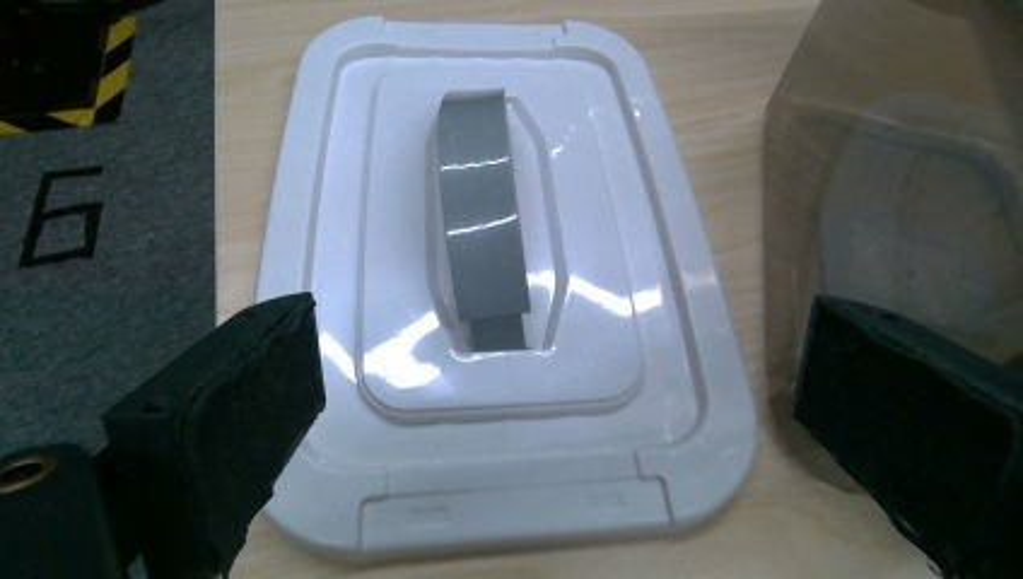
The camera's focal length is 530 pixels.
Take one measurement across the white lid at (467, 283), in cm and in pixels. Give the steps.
Real size: about 16.8 cm
Edges: (259, 293), (712, 272)
Apparent size = sqrt((712 - 259)^2 + (293 - 272)^2) = 453 px
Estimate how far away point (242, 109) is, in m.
0.238
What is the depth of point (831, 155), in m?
0.247
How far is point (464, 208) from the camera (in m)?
0.168
